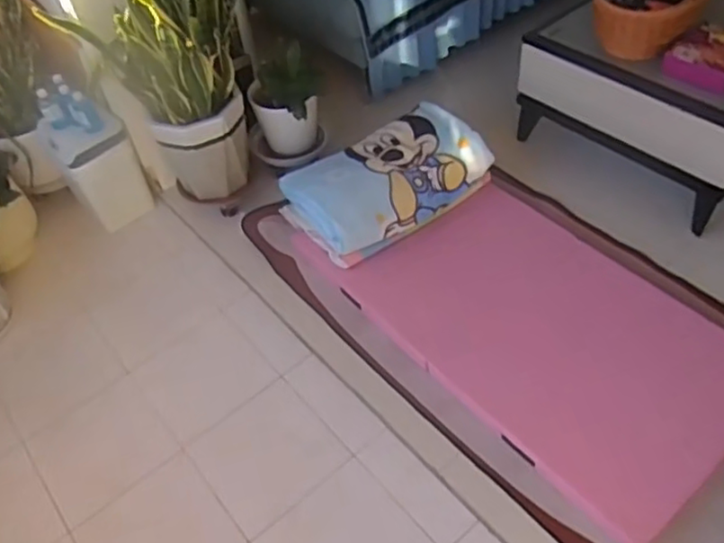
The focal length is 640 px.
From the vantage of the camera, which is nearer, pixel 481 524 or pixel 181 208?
pixel 481 524

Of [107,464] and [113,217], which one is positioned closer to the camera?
[107,464]

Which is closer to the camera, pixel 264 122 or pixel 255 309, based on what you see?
pixel 255 309

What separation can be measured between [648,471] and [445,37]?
166.3 cm

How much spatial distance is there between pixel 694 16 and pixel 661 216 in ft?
2.280

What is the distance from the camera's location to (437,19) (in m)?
2.330

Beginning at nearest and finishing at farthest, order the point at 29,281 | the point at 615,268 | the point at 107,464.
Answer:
1. the point at 107,464
2. the point at 615,268
3. the point at 29,281

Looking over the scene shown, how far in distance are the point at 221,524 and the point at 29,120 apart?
1394 millimetres

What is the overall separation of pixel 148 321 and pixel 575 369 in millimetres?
1177

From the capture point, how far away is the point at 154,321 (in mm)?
1843

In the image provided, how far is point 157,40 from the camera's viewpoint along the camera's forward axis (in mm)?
1518

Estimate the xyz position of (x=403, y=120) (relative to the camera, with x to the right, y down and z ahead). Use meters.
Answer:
(0.130, -0.474, 2.019)

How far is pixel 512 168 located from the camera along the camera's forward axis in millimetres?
2409

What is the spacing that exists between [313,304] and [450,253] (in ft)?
1.339

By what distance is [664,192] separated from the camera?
2.083 meters

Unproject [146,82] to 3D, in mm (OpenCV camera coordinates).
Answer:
(-551, -484, 1638)

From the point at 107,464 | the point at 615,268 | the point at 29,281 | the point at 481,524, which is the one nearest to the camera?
the point at 481,524

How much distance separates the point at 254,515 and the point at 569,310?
94.9 cm

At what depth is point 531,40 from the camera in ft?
6.408

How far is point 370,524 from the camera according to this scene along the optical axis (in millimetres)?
1417

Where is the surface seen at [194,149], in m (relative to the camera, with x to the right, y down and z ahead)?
(-0.474, -0.345, 1.817)

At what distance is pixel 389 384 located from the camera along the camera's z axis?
5.217ft

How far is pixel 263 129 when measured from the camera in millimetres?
2048
